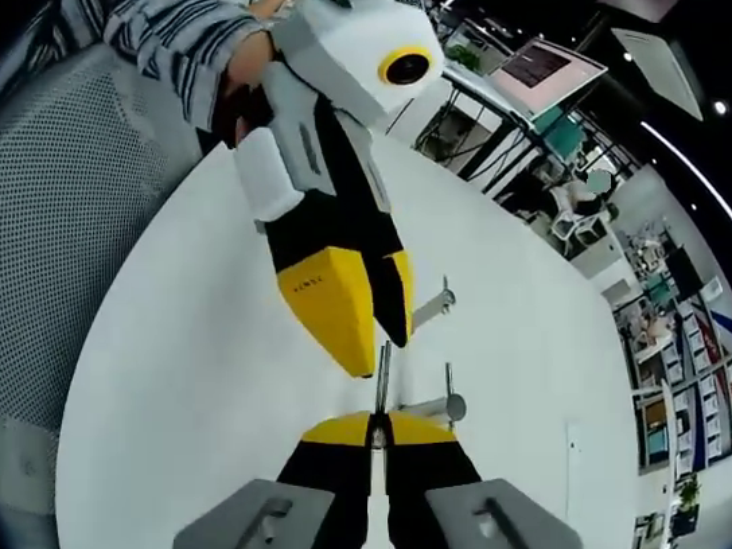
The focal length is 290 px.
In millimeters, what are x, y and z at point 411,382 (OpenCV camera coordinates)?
(40, 94, 233)

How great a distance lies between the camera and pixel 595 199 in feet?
5.953

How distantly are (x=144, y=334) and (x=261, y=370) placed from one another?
0.091 m

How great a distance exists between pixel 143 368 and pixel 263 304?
0.105 m

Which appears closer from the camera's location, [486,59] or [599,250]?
[486,59]

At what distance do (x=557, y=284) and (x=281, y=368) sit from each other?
0.580 meters

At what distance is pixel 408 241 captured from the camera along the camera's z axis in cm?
33.1

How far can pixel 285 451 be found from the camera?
159mm

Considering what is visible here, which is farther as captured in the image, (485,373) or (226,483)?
(485,373)

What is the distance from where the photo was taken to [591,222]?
2.559m

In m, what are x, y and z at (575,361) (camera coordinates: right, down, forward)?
(0.390, 0.156, 0.406)

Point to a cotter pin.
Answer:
[381,376]

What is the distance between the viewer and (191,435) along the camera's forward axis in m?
0.134

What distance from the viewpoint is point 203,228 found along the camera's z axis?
8.46 inches

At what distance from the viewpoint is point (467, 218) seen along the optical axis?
1.439 feet

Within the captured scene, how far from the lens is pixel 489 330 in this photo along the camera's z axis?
320 millimetres

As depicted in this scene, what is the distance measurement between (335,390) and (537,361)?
0.306m

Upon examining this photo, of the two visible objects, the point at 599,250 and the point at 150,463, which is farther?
the point at 599,250
